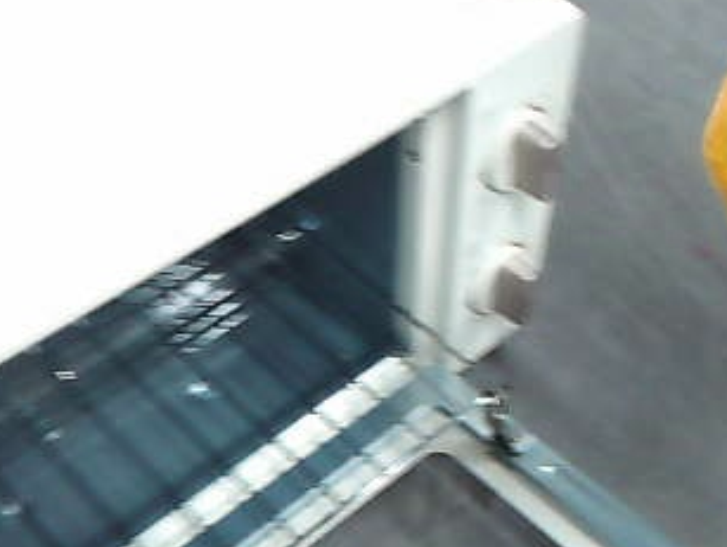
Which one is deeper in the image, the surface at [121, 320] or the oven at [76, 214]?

the surface at [121, 320]

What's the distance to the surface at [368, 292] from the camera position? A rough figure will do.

20 inches

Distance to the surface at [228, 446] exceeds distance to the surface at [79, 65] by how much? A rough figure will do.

4 inches

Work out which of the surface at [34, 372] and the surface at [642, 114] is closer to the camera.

the surface at [34, 372]

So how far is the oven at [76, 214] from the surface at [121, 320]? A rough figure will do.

8 inches

